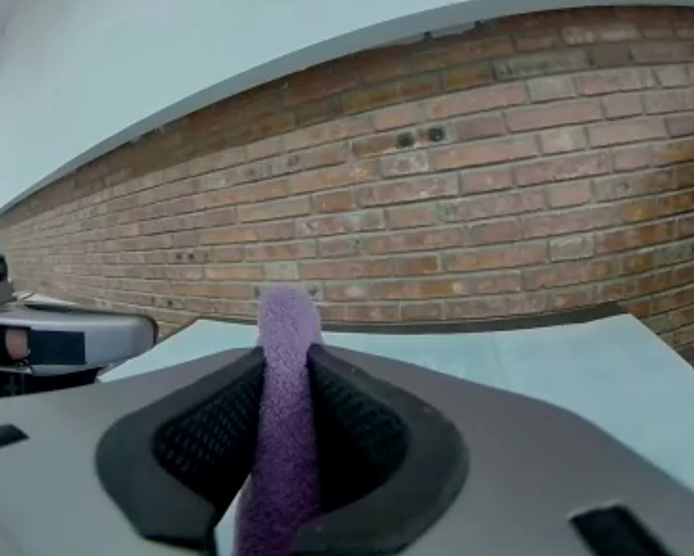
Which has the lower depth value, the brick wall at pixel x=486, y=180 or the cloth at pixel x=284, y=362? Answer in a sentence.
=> Depth-wise, of the brick wall at pixel x=486, y=180 and the cloth at pixel x=284, y=362, the nearer is the cloth.
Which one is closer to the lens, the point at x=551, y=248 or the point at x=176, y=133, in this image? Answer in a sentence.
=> Weighing the point at x=551, y=248 against the point at x=176, y=133 for camera distance, the nearer is the point at x=551, y=248.
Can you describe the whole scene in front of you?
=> A soft purple item is pinched between my dark gripper fingers, above a pale, flat surface. A reddish-brown brick wall fills the background beneath a white area at the top. At the left edge there is part of a grey and black device.
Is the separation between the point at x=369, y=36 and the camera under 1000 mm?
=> Yes
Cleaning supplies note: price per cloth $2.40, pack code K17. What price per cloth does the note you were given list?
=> The note lists a price of $2.40 per cloth.
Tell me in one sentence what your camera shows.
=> My gripper is holding a fuzzy purple item over a pale surface, with a brick wall behind it.
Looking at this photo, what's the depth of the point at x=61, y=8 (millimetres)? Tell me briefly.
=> The scene depth at the point at x=61, y=8 is 517 mm.
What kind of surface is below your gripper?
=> It is a flat, pale white or light bluish surface.
